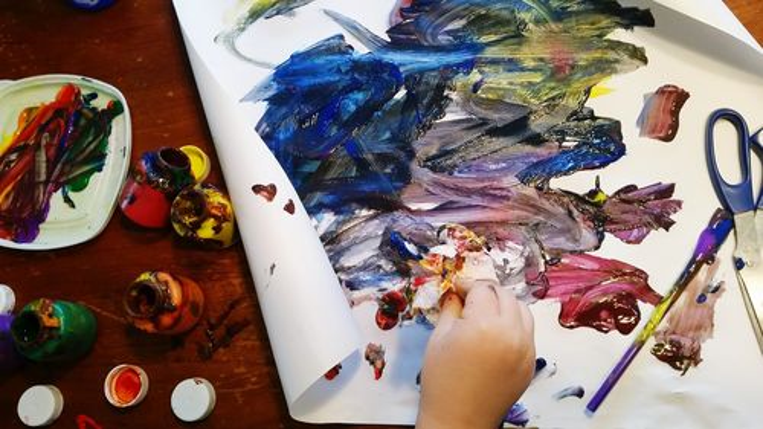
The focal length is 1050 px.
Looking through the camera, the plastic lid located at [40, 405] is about 69cm away.
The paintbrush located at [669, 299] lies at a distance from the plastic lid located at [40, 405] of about 41cm.
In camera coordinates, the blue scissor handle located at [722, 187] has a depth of 68cm.
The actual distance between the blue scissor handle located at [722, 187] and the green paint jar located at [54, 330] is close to 44cm.
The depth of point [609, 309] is 66cm.
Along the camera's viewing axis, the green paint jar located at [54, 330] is 67cm out.
